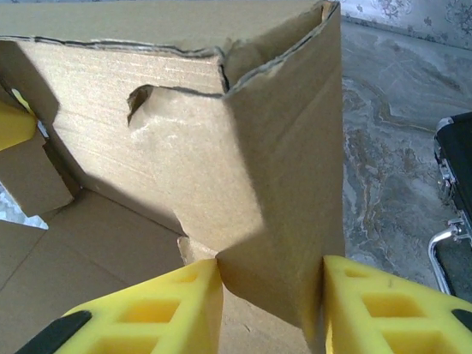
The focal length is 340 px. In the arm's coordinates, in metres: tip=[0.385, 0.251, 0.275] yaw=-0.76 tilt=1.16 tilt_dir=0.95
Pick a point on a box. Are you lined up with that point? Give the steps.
Box: pixel (276, 201)
Where the gripper would land if lowered straight down: (271, 275)
Error right in the image ≈ 0.012 m
Error up in the image ≈ 0.002 m
Image right, in the arm's axes = (cos(yaw), sin(yaw)) = (cos(-0.76), sin(-0.76)) = (0.725, -0.689)
Image up, in the arm's axes = (-sin(yaw), cos(yaw)) = (0.689, 0.725)
Move = error right × image right + error up × image up = 0.012 × (0.725, -0.689) + 0.002 × (0.689, 0.725) = (0.010, -0.007) m
New position = tip + move = (0.385, 0.251) + (0.010, -0.007) = (0.395, 0.244) m
Distance to move = √(0.010² + (-0.007)²) = 0.012 m
Lined up (within 0.02 m)? 0.012 < 0.02, so yes
